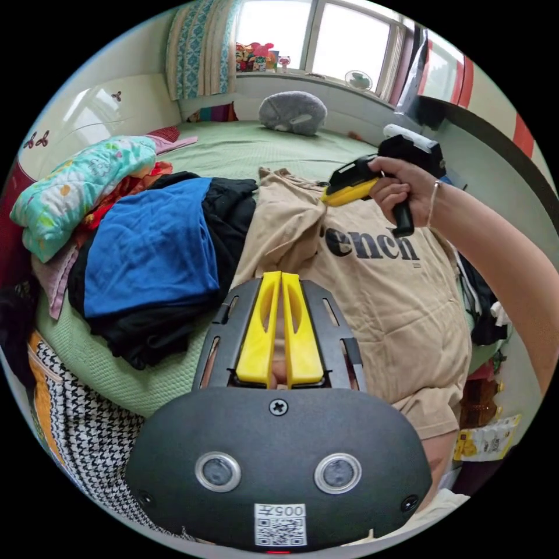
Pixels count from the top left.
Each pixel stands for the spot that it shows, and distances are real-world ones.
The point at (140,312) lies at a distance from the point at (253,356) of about 18 cm.
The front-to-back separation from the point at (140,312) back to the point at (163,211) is 6 cm.
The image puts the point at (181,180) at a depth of 31 cm.
